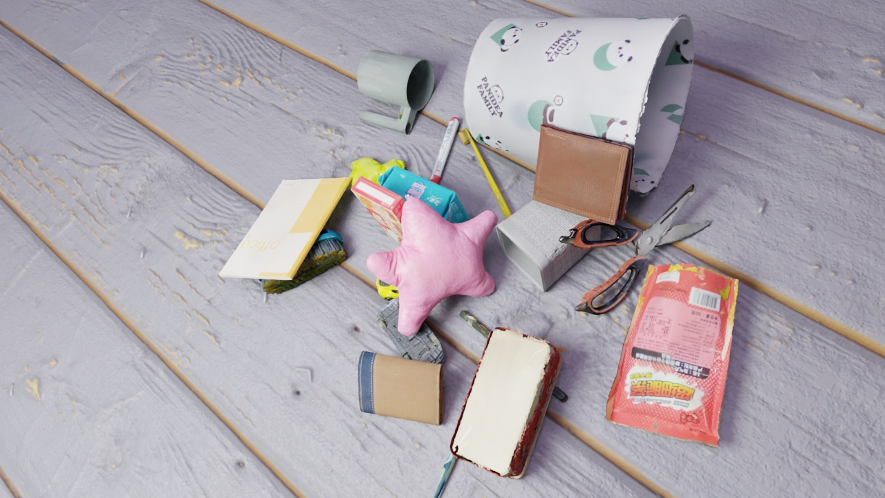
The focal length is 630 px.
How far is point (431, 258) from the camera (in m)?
0.804
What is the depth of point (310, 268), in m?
0.941
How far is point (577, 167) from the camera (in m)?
0.763
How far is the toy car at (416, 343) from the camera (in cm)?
87.6
